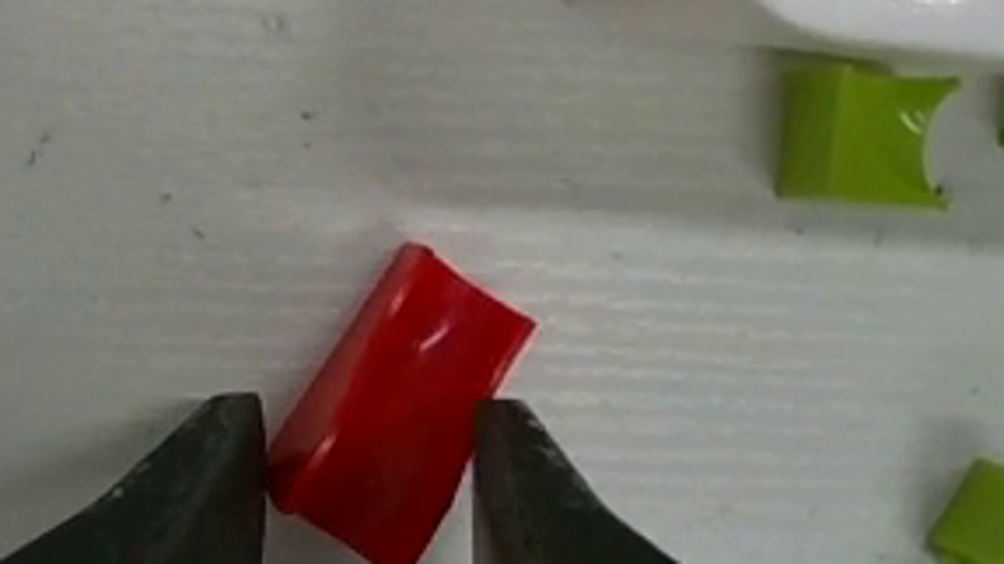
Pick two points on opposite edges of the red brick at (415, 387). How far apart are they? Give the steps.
True size ≈ 3.1 cm
Edge pixels: (325, 532), (477, 288)
Apparent size = sqrt((477 - 325)^2 + (532 - 288)^2) = 287 px
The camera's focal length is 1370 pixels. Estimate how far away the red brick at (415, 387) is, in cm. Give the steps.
Depth = focal length * true size / apparent size = 1370 * 3.1 / 287 = 14.8 cm
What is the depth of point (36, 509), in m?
0.148
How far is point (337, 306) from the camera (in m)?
0.155
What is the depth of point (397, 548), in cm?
14.6
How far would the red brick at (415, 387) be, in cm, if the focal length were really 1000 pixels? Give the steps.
Depth = focal length * true size / apparent size = 1000 * 3.1 / 287 = 10.8 cm
